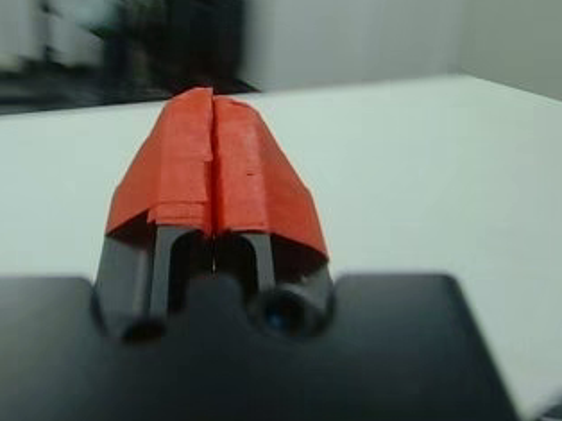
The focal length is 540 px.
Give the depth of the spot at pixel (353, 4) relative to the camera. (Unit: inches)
~86.1 in

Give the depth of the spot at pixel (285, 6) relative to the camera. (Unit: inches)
~82.9 in

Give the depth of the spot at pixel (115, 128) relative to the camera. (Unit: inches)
~19.7 in

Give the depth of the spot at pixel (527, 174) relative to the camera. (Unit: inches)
~20.2 in

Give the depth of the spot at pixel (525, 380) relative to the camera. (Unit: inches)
~11.1 in

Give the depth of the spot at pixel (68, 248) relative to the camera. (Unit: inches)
~12.7 in

